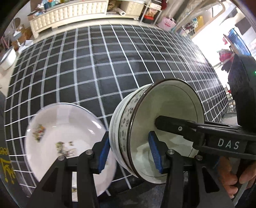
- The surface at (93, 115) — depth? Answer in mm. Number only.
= 154
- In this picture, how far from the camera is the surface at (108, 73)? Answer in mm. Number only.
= 240
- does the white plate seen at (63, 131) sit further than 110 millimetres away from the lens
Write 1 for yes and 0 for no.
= 1
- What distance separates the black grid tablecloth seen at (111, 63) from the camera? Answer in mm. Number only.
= 252
